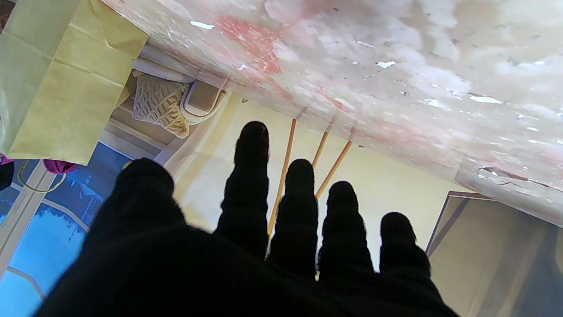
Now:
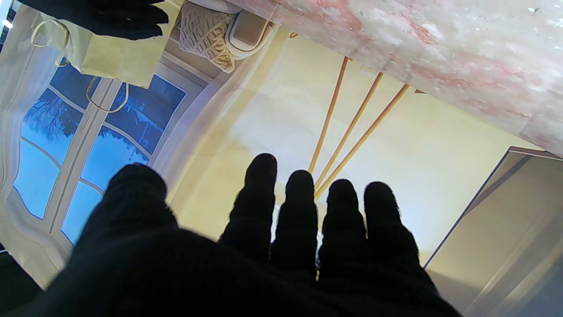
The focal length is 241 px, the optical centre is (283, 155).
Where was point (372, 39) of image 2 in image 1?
[305, 107]
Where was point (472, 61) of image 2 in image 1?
[385, 126]
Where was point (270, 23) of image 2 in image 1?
[222, 90]
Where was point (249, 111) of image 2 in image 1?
[204, 174]
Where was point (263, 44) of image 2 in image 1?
[217, 109]
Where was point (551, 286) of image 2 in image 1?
out of view
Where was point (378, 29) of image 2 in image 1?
[306, 100]
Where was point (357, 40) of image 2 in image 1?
[295, 106]
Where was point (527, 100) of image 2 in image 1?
[440, 154]
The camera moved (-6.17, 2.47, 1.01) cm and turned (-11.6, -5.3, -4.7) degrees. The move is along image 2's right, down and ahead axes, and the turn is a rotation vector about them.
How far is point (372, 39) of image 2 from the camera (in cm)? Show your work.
In image 1: (305, 107)
Lens distortion: small
Without the rotation = (305, 107) rotated by (11.6, 5.3, 4.7) degrees = (336, 55)
Shift in x = 336 - 372 = -36 px
Pixels from centre = 336 - 283 = 53 px
Depth = (focal length * move right - pixels from centre * move ahead) / shift = (241 * (-6.17) - 53 * 1.01) / (-36) = (-1486.97 - 53.53) / (-36) = -1540.5 / (-36) = 42.8 cm
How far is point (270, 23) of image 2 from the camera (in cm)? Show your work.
In image 1: (222, 90)
Lens distortion: small
Without the rotation = (222, 90) rotated by (11.6, 5.3, 4.7) degrees = (249, 31)
Shift in x = 249 - 270 = -21 px
Pixels from centre = 249 - 283 = -34 px
Depth = (focal length * move right - pixels from centre * move ahead) / shift = (241 * (-6.17) - (-34) * 1.01) / (-21) = (-1486.97 - (-34.34)) / (-21) = -1452.63 / (-21) = 69.2 cm
